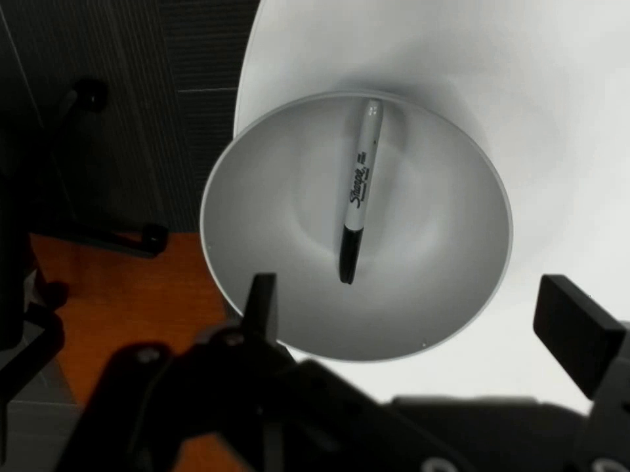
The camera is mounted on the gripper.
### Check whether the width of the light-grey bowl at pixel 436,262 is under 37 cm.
Yes.

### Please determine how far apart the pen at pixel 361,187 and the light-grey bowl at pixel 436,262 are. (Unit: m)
Somewhere around 0.079 m.

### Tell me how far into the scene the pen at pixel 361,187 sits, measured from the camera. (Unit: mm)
Around 297 mm.

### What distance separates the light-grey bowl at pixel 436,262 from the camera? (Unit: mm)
Approximately 329 mm.

